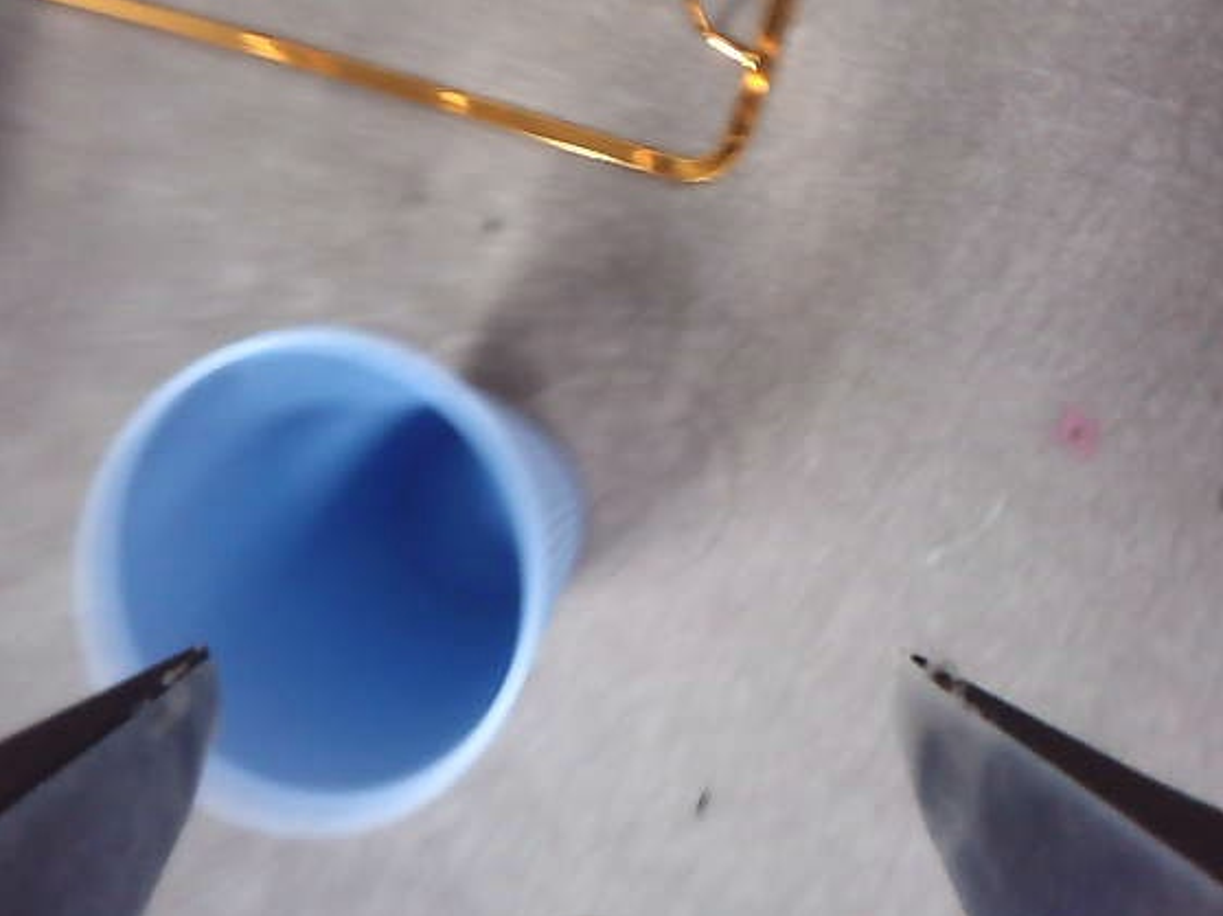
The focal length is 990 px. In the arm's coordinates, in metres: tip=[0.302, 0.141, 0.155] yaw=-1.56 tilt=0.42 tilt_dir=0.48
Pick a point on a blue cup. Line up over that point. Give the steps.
Blue cup: pixel (318, 511)
Spot straight below the gripper: (681, 596)
Offset right in the image ≈ -0.086 m
Offset up in the image ≈ 0.022 m
Image right, in the arm's axes = (cos(yaw), sin(yaw)) = (cos(-1.56), sin(-1.56)) = (0.011, -1.000)
Image up, in the arm's axes = (-sin(yaw), cos(yaw)) = (1.000, 0.011)
Move = offset right × image right + offset up × image up = -0.086 × (0.011, -1.000) + 0.022 × (1.000, 0.011) = (0.021, 0.086) m
Target = tip + move = (0.302, 0.141) + (0.021, 0.086) = (0.323, 0.227) m
Length of the move = √(0.021² + 0.086²) = 0.089 m
Lined up already (within 0.02 m)? 0.089 ≥ 0.02, so no
